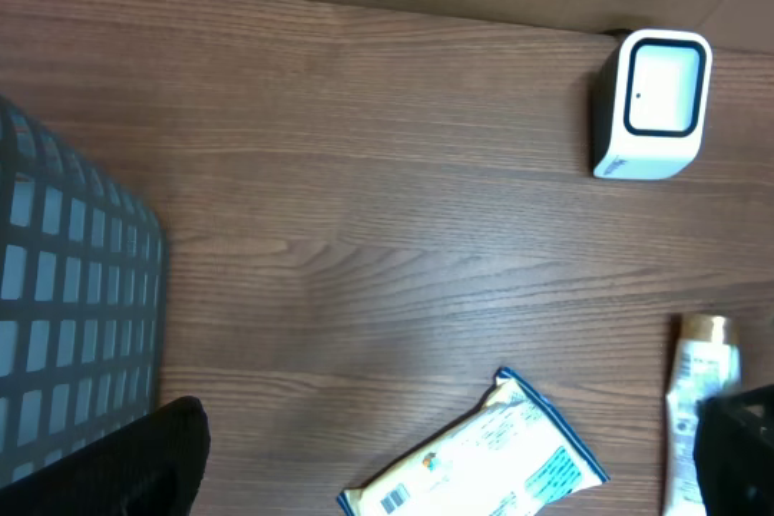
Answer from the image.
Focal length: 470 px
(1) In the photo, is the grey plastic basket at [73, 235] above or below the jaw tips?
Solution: above
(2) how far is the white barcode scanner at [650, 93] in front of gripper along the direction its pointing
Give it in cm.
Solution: 37.1 centimetres
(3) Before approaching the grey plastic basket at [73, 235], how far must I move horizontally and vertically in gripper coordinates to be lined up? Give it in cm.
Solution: left by 21.6 centimetres, down by 3.4 centimetres
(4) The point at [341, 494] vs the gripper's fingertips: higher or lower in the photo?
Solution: lower
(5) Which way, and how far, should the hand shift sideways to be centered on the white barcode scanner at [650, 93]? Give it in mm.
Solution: right by 185 millimetres
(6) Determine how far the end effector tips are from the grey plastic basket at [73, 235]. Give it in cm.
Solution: 28.0 centimetres
